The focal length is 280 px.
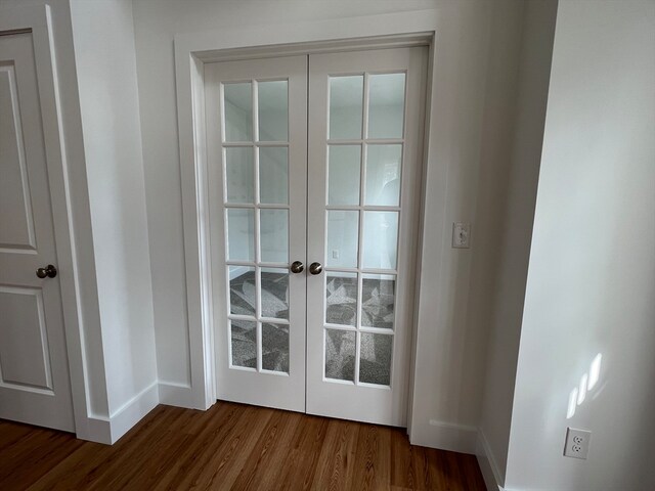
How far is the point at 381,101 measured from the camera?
1457 millimetres

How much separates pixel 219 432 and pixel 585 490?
172 cm

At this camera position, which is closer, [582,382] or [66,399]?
[582,382]

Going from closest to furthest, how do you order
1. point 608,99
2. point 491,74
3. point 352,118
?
point 608,99
point 491,74
point 352,118

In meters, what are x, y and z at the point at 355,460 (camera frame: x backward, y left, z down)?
(-1.44, -0.14, 1.09)

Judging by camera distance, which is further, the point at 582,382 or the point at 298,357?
the point at 298,357

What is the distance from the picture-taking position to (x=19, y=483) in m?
1.30

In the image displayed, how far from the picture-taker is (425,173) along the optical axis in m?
1.39

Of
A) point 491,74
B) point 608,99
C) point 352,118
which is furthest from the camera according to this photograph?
point 352,118

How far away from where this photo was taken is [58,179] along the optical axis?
137 centimetres

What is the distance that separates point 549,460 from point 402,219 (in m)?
1.18

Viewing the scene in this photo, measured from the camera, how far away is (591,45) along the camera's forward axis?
0.94 m

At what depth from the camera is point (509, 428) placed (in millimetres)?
1165

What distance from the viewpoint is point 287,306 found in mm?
1706

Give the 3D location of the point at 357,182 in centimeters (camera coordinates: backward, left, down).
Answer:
(-153, -16, -34)

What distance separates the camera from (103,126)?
4.68 feet

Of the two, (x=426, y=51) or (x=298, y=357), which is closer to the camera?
(x=426, y=51)

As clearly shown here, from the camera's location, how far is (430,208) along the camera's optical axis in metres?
1.37

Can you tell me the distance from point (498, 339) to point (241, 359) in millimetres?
1465

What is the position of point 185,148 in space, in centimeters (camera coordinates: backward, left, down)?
(-158, 79, -54)

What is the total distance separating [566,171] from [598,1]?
1.77 ft

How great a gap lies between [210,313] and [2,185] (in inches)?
48.2

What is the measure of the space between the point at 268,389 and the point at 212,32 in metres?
2.04
